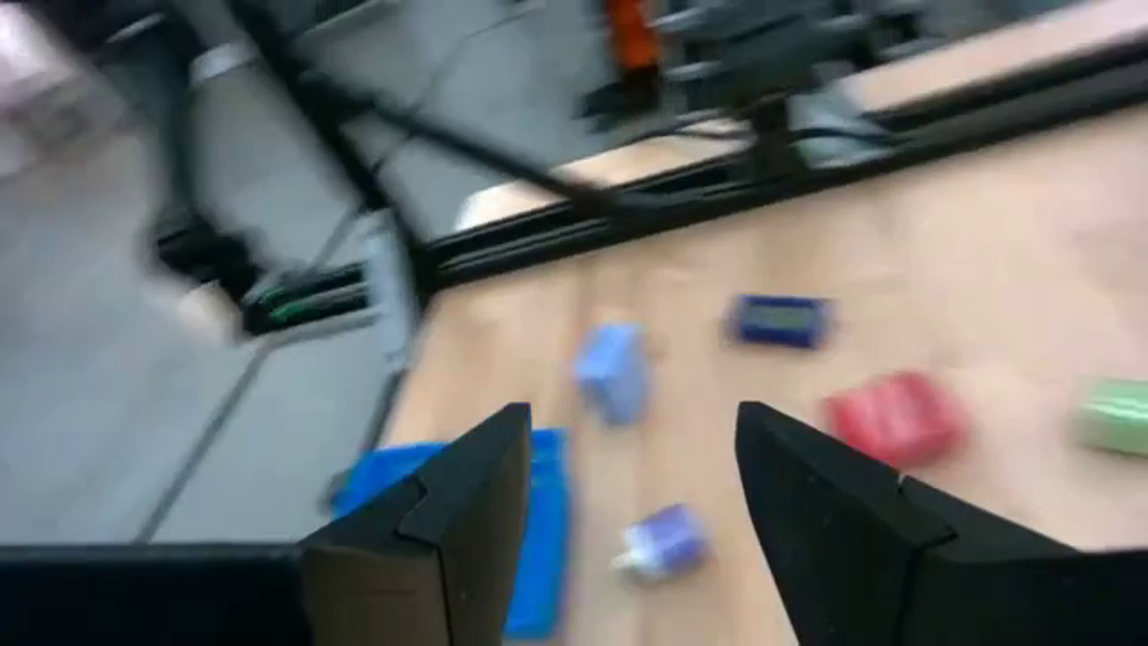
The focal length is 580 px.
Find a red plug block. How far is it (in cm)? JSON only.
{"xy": [894, 419], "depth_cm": 30.9}
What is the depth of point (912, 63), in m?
0.570
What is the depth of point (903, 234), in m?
0.433
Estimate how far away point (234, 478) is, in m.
1.920
